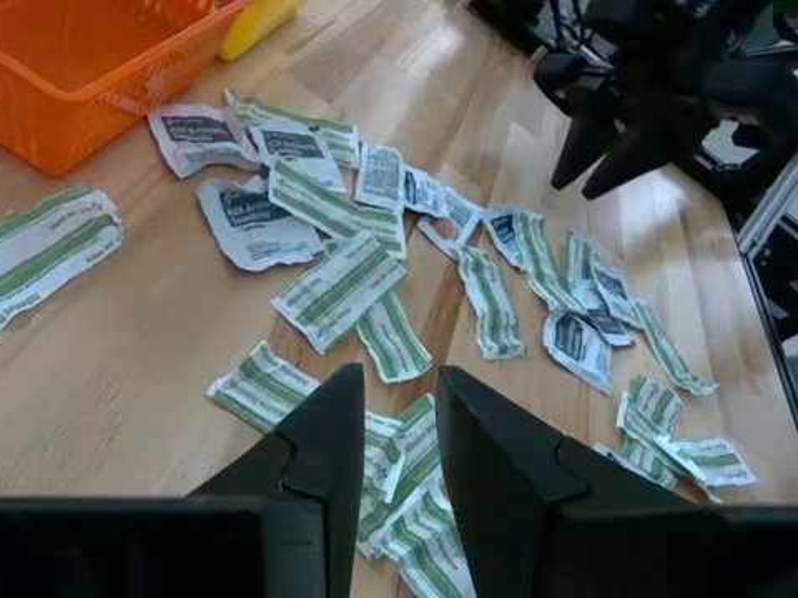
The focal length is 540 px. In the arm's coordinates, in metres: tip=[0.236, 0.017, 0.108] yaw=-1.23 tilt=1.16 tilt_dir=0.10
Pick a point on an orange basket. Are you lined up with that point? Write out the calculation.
Orange basket: pixel (102, 44)
Where the gripper would land if lowered vertically: (225, 553)
Error right in the picture ≈ -0.116 m
Error up in the picture ≈ 0.233 m
Picture right, in the arm's axes = (cos(yaw), sin(yaw)) = (cos(-1.23), sin(-1.23)) = (0.334, -0.942)
Picture up, in the arm's axes = (-sin(yaw), cos(yaw)) = (0.942, 0.334)
Move = error right · picture right + error up · picture up = -0.116 · (0.334, -0.942) + 0.233 · (0.942, 0.334) = (0.181, 0.187) m
New position = tip + move = (0.236, 0.017) + (0.181, 0.187) = (0.417, 0.204) m
Length of the move = √(0.181² + 0.187²) = 0.260 m
Lined up (within 0.02 m)? 0.260 ≥ 0.02, so no
